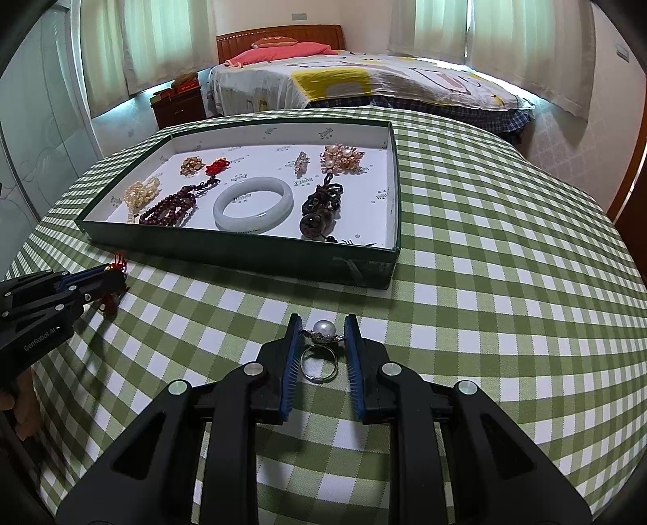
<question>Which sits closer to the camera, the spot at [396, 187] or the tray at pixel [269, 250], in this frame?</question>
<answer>the tray at pixel [269, 250]</answer>
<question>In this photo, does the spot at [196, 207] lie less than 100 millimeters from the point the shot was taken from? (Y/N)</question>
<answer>N</answer>
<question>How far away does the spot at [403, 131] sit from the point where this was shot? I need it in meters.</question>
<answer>0.306 meters</answer>
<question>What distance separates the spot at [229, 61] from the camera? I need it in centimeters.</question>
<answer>157.3 centimeters</answer>
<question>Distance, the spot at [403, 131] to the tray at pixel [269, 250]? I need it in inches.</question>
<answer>11.2 inches</answer>
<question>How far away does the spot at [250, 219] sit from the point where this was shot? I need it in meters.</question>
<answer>0.181 meters</answer>
